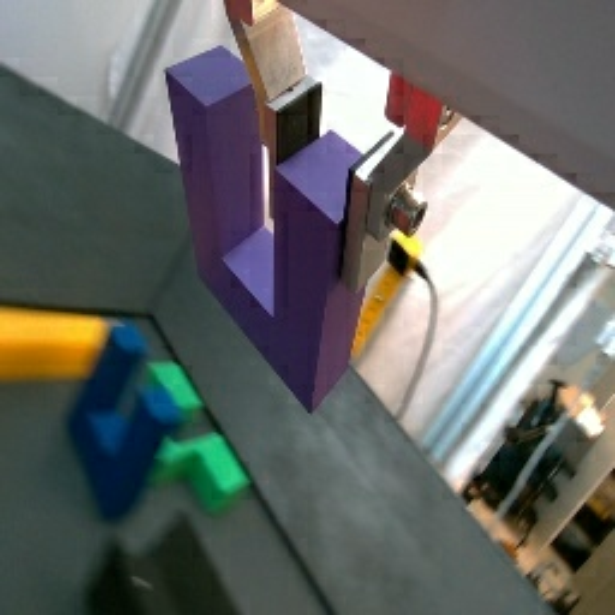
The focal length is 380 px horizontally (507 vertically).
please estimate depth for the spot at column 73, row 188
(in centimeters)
49.2 centimeters
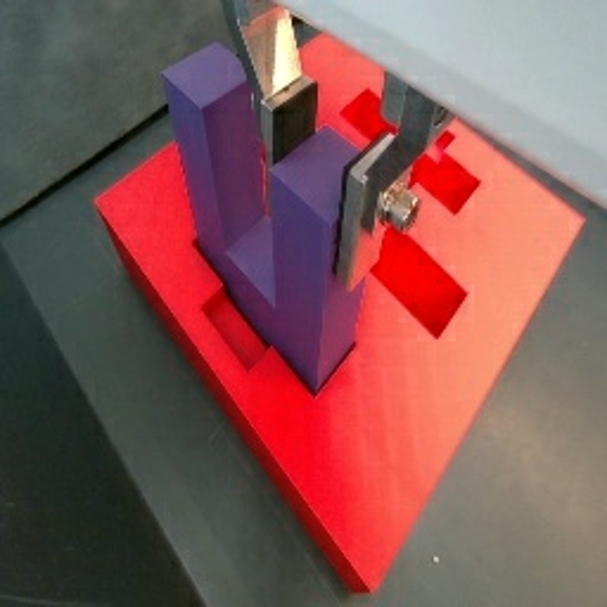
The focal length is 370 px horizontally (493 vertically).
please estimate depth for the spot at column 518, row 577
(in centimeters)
20.8 centimeters
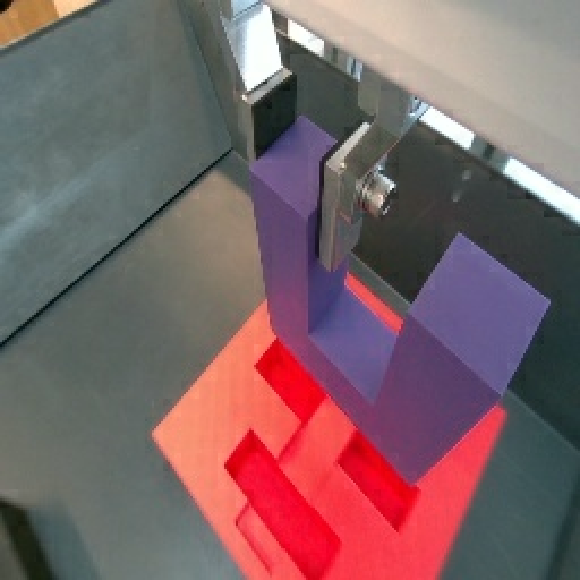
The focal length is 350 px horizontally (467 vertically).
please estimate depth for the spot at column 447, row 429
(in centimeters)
12.8 centimeters
